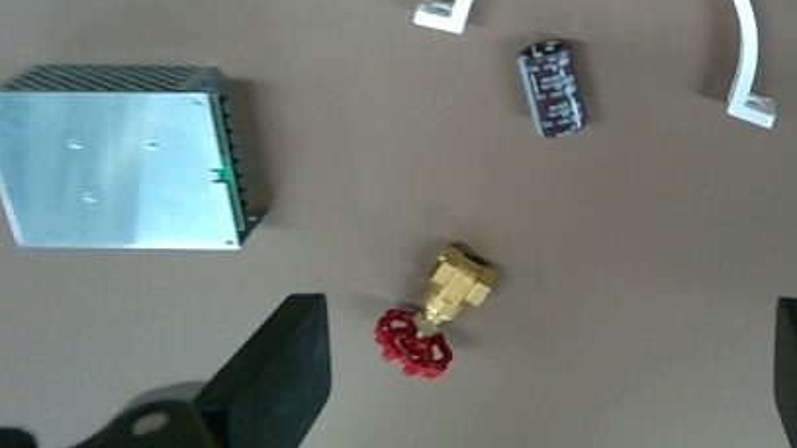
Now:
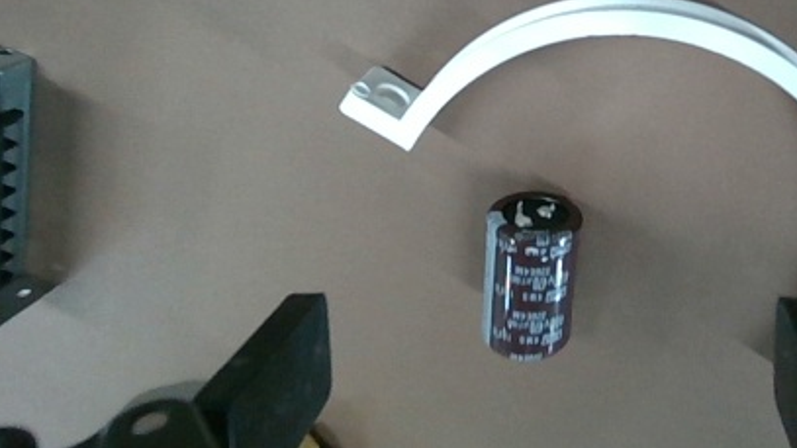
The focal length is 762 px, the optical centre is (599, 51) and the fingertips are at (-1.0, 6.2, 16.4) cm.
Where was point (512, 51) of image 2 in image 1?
out of view
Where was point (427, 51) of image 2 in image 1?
out of view
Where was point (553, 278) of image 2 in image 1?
[565, 79]
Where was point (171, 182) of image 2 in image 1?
[321, 116]
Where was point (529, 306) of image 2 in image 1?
[557, 100]
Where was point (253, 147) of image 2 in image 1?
[366, 75]
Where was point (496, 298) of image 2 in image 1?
[537, 104]
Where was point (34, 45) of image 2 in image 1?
[214, 58]
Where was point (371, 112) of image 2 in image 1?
[432, 18]
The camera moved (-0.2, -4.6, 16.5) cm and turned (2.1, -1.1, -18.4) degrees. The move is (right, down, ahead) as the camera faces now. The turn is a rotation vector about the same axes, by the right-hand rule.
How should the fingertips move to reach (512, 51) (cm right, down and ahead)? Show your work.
In image 1: out of view, so can't triangulate
Estimated depth ~ 21.8 cm
Right of the camera = (x - centre x) * depth / focal length = (512 - 599) * 21.8 / 762 = -2.5 cm
Down from the camera = (y - centre y) * depth / focal length = (51 - 51) * 21.8 / 762 = 0.0 cm
Offset = (right, down, depth) - fingertips = (-2.5, 0.0, 21.8) - (-1.0, 6.2, 16.4) = (-1.5, -6.2, 5.4) cm
If I closed now, would that point be between the fingertips? no
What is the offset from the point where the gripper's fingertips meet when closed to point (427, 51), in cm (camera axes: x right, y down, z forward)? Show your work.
In image 1: out of view, so can't triangulate
Estimated depth ~ 24.7 cm
Right of the camera = (x - centre x) * depth / focal length = (427 - 599) * 24.7 / 762 = -5.6 cm
Down from the camera = (y - centre y) * depth / focal length = (51 - 51) * 24.7 / 762 = 0.0 cm
Offset = (right, down, depth) - fingertips = (-5.6, 0.0, 24.7) - (-1.0, 6.2, 16.4) = (-4.6, -6.2, 8.3) cm
If I closed now, would that point be between the fingertips? no
